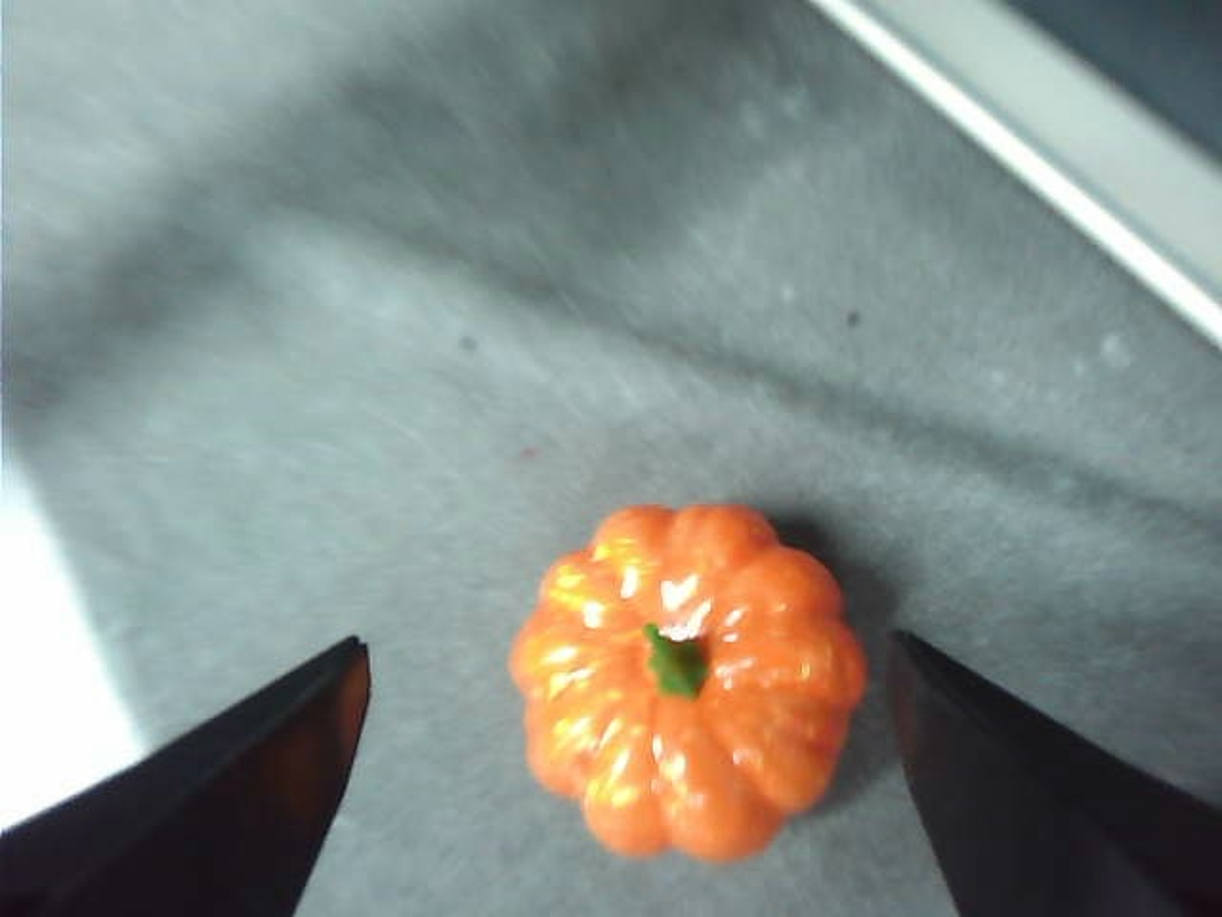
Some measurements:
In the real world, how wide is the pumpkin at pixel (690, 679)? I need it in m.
0.072m

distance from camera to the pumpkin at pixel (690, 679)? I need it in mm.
171mm

